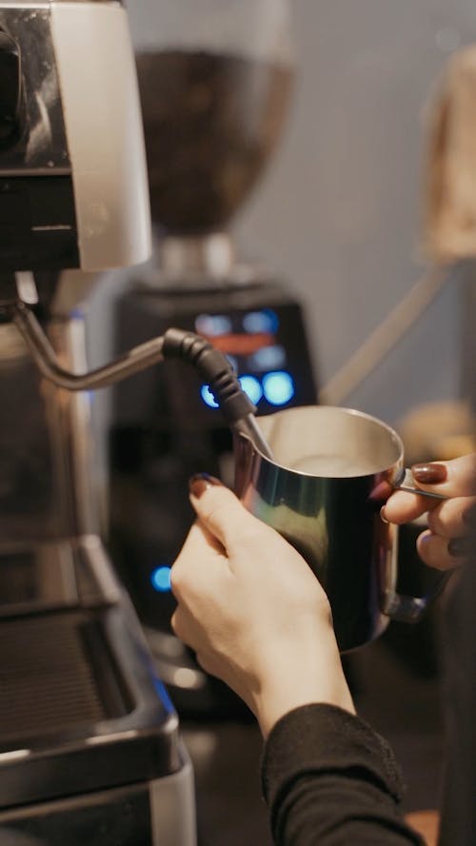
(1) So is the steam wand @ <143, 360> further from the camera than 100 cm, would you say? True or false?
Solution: false
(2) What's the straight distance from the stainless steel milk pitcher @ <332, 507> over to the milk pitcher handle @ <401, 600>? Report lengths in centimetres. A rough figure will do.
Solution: 8 cm
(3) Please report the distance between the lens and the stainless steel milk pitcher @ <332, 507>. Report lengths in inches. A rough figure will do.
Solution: Estimated at 26 in.
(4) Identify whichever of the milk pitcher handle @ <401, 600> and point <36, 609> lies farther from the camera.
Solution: Point <36, 609>.
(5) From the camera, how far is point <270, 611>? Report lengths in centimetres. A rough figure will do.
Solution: 65 cm from the camera.
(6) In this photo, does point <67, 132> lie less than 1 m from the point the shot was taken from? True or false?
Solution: true
